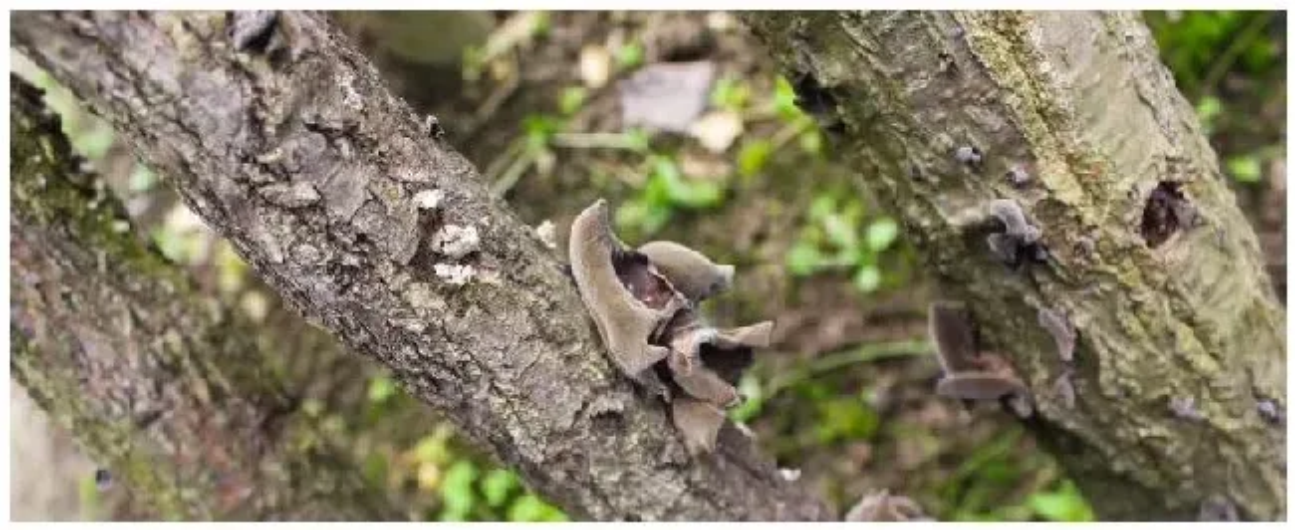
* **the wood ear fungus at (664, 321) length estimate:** 4in.
